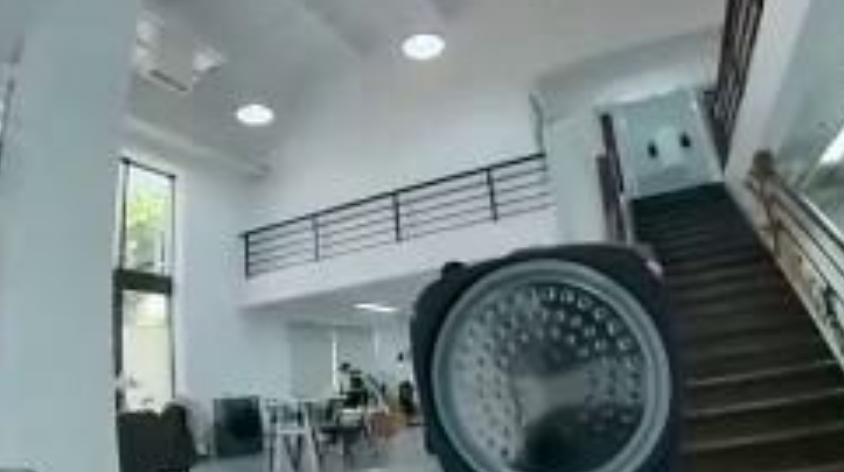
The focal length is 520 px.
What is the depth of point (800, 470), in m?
2.270
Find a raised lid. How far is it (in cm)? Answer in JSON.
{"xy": [544, 382], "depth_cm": 50.1}
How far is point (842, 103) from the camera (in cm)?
380.6
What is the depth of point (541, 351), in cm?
50.3
